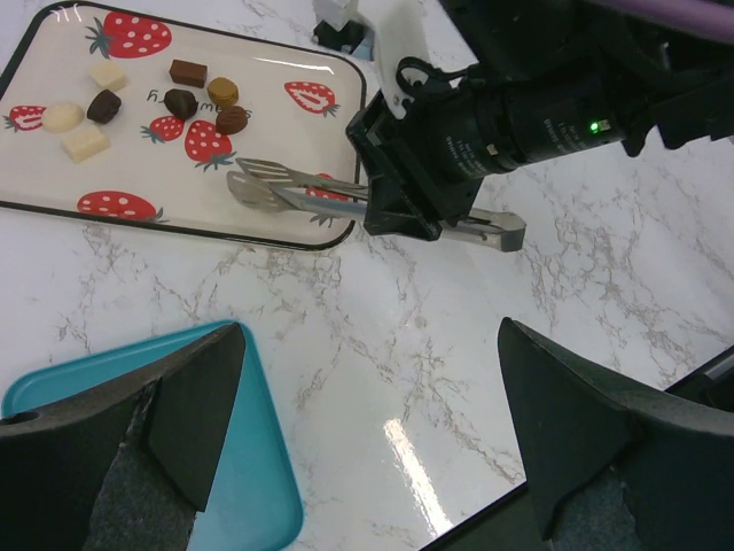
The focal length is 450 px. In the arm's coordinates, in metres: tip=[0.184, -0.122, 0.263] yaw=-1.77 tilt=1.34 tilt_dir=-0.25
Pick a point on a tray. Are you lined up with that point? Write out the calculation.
Tray: pixel (177, 195)
Spot straight below the gripper: (309, 432)
Offset right in the picture ≈ -0.141 m
Offset up in the picture ≈ 0.211 m
Picture right, in the arm's axes = (cos(yaw), sin(yaw)) = (cos(-1.77), sin(-1.77)) = (-0.198, -0.980)
Picture up, in the arm's axes = (-sin(yaw), cos(yaw)) = (0.980, -0.198)
Move = offset right · picture right + offset up · picture up = -0.141 · (-0.198, -0.980) + 0.211 · (0.980, -0.198) = (0.235, 0.096) m
Target = tip + move = (0.184, -0.122) + (0.235, 0.096) = (0.419, -0.026) m
Distance to move = √(0.235² + 0.096²) = 0.254 m
Lined up (within 0.02 m)? 0.254 ≥ 0.02, so no
